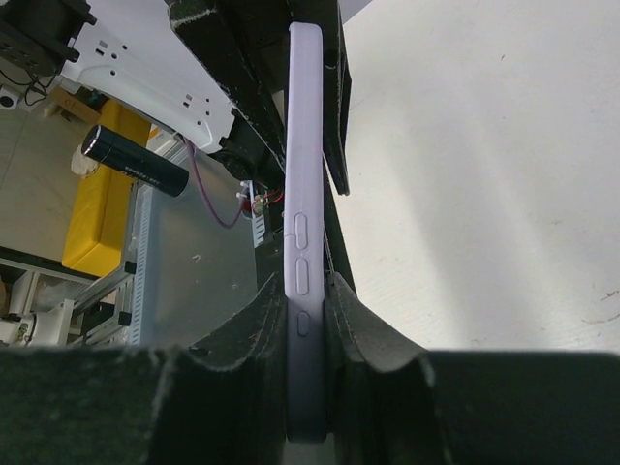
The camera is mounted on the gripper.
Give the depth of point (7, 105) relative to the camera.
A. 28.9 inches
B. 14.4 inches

A.

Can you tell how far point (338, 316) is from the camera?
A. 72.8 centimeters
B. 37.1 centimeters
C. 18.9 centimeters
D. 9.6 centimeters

D.

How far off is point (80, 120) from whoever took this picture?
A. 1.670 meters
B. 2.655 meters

B.

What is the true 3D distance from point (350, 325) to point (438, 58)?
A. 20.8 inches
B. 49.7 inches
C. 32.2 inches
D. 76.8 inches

A.

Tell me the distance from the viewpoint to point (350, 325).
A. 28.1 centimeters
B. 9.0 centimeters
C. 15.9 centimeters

B.

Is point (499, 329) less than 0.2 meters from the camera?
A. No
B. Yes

A.

